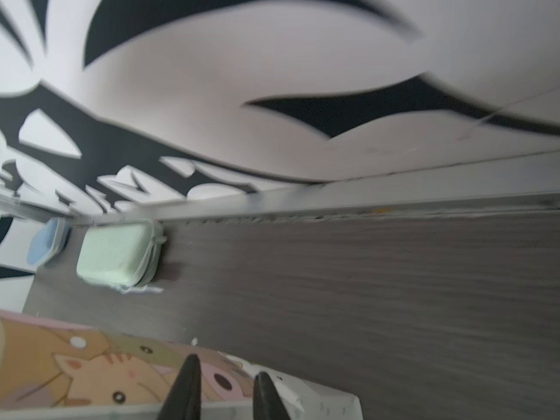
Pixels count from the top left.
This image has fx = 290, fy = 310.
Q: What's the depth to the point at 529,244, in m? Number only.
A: 0.153
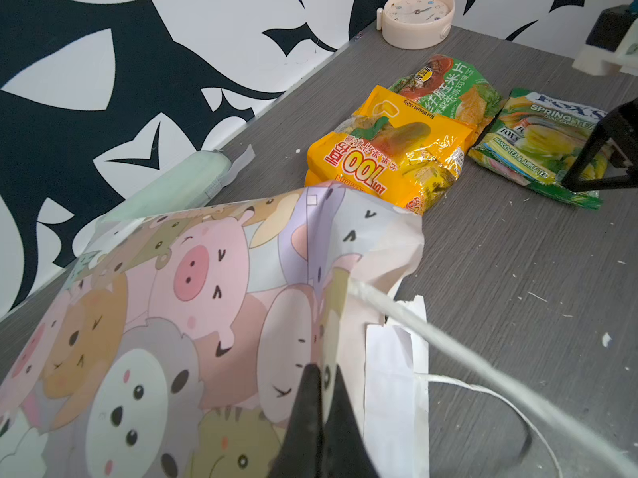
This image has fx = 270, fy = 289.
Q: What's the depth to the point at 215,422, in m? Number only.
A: 0.116
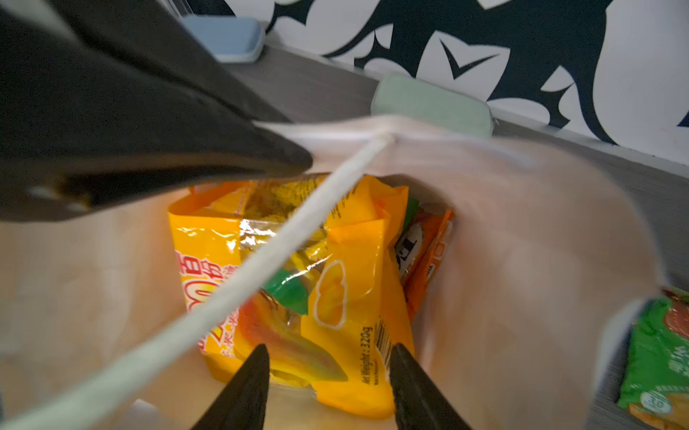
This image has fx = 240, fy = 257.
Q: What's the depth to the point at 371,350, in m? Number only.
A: 0.135
